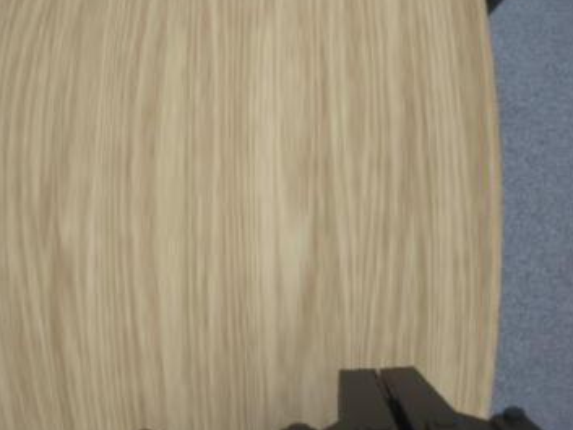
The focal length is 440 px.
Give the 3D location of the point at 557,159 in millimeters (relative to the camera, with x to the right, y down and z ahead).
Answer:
(621, -127, 868)

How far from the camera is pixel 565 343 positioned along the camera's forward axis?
866 millimetres

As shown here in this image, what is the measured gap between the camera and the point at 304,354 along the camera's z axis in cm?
29.0

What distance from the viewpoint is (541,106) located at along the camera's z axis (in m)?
0.870

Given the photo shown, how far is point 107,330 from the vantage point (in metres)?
0.296

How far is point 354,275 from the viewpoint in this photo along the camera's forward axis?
11.35 inches

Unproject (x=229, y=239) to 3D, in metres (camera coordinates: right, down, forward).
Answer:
(-0.038, 0.016, 0.292)

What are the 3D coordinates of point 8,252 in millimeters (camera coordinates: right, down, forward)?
(-221, 29, 300)

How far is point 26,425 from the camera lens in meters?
0.300

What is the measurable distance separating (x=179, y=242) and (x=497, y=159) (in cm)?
23.0

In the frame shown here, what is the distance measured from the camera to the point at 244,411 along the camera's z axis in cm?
29.2

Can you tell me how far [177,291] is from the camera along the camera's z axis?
11.56 inches

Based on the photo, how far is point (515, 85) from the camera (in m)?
0.873
